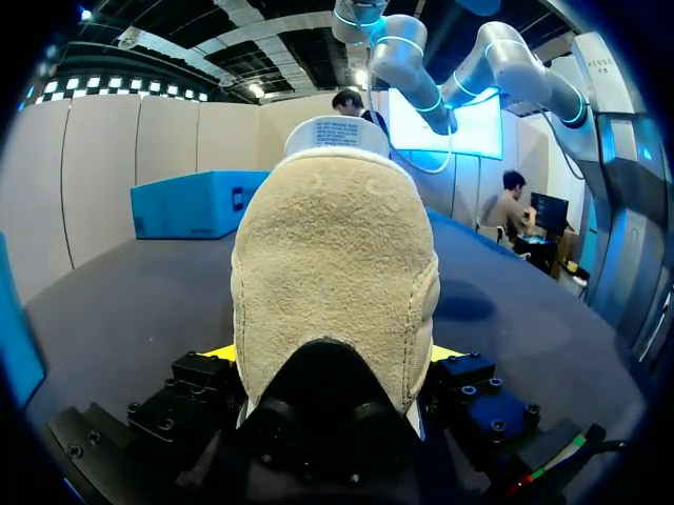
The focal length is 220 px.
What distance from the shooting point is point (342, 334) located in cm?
6.6

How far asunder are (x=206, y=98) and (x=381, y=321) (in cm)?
620.3

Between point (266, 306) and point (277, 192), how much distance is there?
0.04 m

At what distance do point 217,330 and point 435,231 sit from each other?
0.52m

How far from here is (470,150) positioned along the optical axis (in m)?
1.41

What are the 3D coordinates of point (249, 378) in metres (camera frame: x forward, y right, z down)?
(0.068, -0.031, 0.044)

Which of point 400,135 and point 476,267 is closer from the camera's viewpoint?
point 476,267

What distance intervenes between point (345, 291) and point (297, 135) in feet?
0.40

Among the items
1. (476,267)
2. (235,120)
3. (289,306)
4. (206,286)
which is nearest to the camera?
(289,306)

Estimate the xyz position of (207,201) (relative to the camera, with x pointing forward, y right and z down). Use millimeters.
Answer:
(382, -252, -112)

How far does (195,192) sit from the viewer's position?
1.227 ft

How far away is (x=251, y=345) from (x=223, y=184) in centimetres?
43.7

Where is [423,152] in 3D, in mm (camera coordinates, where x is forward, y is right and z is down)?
(1845, 851, -1014)

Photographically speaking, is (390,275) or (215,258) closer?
(390,275)

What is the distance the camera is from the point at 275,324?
68 mm

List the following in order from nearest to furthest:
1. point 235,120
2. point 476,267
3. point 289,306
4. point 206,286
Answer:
point 289,306
point 206,286
point 476,267
point 235,120

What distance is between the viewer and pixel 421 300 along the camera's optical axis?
2.79 inches

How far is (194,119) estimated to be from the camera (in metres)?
1.77

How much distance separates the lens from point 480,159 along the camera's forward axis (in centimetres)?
151.1

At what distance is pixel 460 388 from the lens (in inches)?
2.50

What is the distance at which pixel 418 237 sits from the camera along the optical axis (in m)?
0.07

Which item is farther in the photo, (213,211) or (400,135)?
(400,135)

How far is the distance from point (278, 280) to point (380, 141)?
12.8 centimetres
